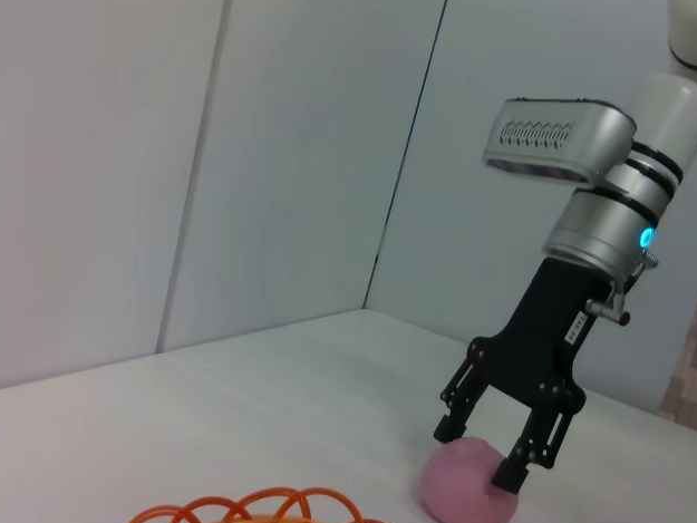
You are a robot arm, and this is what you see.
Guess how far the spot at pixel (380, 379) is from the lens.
Roughly 67.7 centimeters
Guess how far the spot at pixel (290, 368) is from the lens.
Roughly 64.5 centimeters
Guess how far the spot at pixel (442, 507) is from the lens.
Roughly 43.2 centimeters
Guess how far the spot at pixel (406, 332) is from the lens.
Roughly 87.9 centimeters
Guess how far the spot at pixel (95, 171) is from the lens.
Roughly 48.1 centimeters
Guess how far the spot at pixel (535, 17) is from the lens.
Roughly 83.6 centimeters
